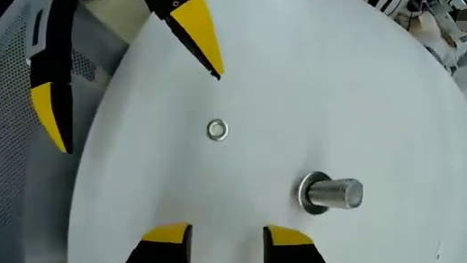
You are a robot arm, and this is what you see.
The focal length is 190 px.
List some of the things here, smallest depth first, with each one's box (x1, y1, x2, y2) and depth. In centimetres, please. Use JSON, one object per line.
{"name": "small metal bolt", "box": [307, 179, 363, 209], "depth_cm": 9.3}
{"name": "large metal bolt", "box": [298, 172, 364, 214], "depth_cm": 12.7}
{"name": "small metal ring", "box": [297, 171, 331, 215], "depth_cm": 14.1}
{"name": "small metal ring", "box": [207, 119, 229, 141], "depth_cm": 17.2}

